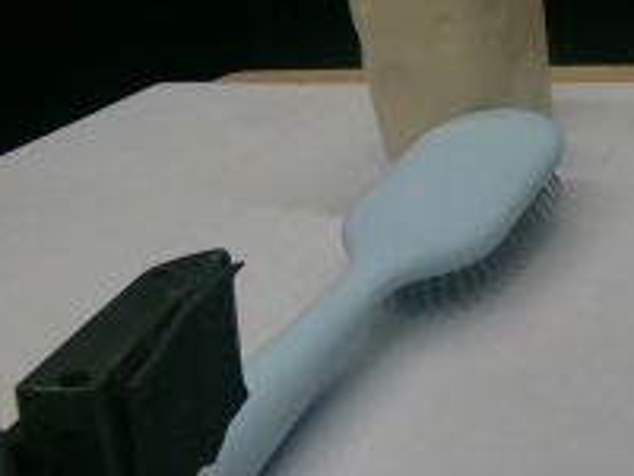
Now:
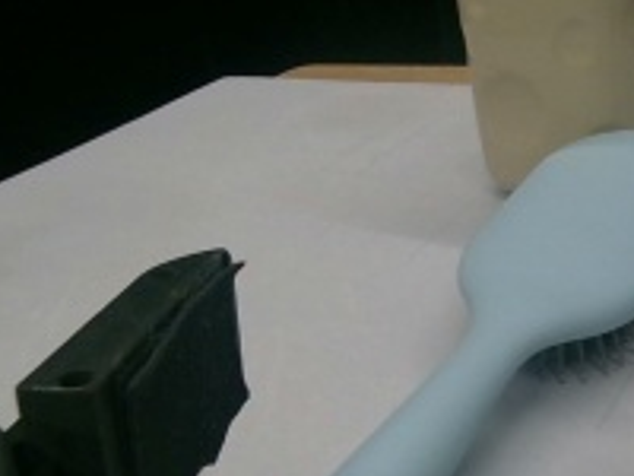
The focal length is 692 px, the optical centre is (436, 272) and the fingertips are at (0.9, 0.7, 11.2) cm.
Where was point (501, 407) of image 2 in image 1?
[373, 336]
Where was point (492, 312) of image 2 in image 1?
[366, 257]
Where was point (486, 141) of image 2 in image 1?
[382, 126]
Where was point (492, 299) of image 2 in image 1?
[367, 247]
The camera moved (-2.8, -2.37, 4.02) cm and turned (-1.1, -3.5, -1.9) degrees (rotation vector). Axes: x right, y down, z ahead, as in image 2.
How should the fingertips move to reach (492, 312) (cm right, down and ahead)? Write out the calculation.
In image 1: (366, 257)
Lens distortion: small
Corrected for the turn = (366, 257) rotated by (1.1, 3.5, 1.9) degrees = (409, 242)
Shift in x = 409 − 492 = -83 px
Pixels from centre = 409 − 436 = -27 px
Depth = (focal length × move right − pixels from centre × move ahead) ÷ shift = (692 × (-2.8) − (-27) × 4.02) ÷ (-83) = (-1937.6 − (-108.54)) ÷ (-83) = -1829.06 ÷ (-83) = 22.0 cm
Right of the camera = (x − centre x) × depth ÷ focal length = (492 − 436) × 22.0 ÷ 692 = 1.8 cm
Down from the camera = (y − centre y) × depth ÷ focal length = (312 − 272) × 22.0 ÷ 692 = 1.3 cm
Offset = (right, down, depth) − fingertips = (1.8, 1.3, 22.0) − (0.9, 0.7, 11.2) = (0.9, 0.6, 10.8) cm
Is that point where the fingertips would close? no
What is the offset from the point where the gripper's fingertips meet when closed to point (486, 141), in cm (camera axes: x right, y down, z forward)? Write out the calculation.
In image 1: (382, 126)
Lens distortion: small
Corrected for the turn = (382, 126) rotated by (1.1, 3.5, 1.9) degrees = (429, 111)
Shift in x = 429 − 486 = -57 px
Pixels from centre = 429 − 436 = -7 px
Depth = (focal length × move right − pixels from centre × move ahead) ÷ shift = (692 × (-2.8) − (-7) × 4.02) ÷ (-57) = (-1937.6 − (-28.14)) ÷ (-57) = -1909.46 ÷ (-57) = 33.5 cm
Right of the camera = (x − centre x) × depth ÷ focal length = (486 − 436) × 33.5 ÷ 692 = 2.4 cm
Down from the camera = (y − centre y) × depth ÷ focal length = (141 − 272) × 33.5 ÷ 692 = -6.3 cm
Offset = (right, down, depth) − fingertips = (2.4, -6.3, 33.5) − (0.9, 0.7, 11.2) = (1.5, -7.0, 22.3) cm
Is that point where the fingertips would close? no
